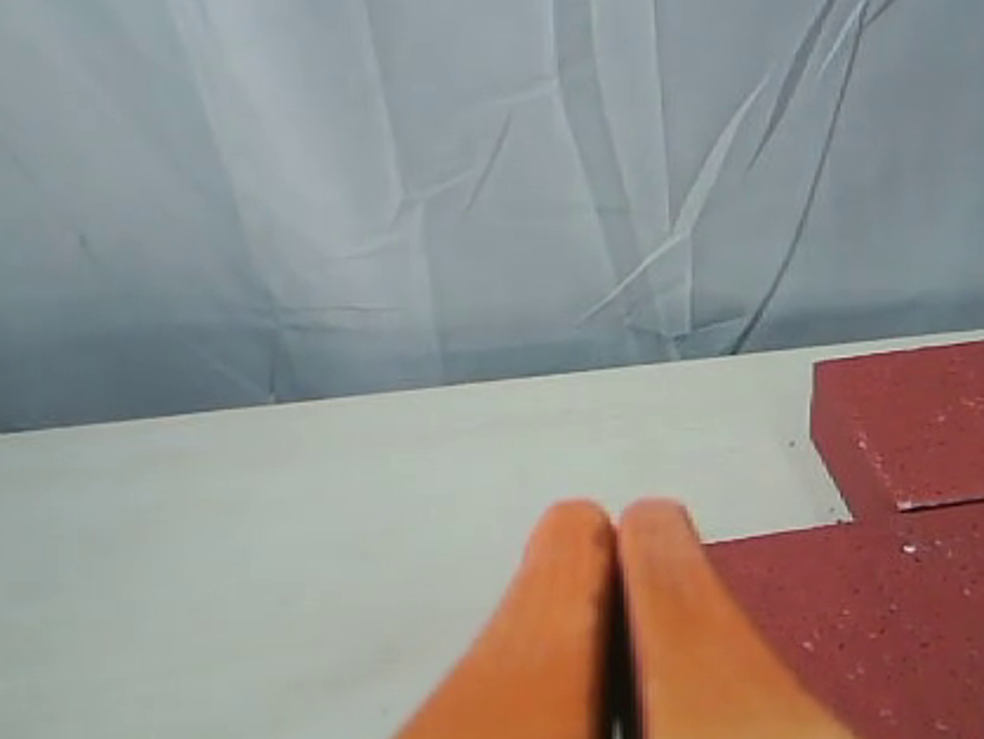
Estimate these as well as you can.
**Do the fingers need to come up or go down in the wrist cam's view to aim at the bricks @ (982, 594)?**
down

